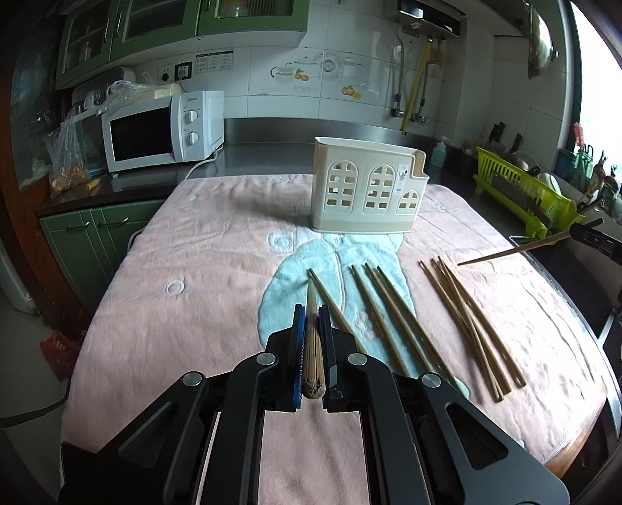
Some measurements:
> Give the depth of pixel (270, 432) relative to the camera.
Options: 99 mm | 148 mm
148 mm
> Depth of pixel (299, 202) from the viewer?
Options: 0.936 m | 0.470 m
0.470 m
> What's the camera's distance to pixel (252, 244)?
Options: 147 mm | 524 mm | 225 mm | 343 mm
343 mm
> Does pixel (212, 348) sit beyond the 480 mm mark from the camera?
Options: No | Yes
No
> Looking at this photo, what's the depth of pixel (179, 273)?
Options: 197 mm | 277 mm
277 mm
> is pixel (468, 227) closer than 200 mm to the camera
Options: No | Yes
No
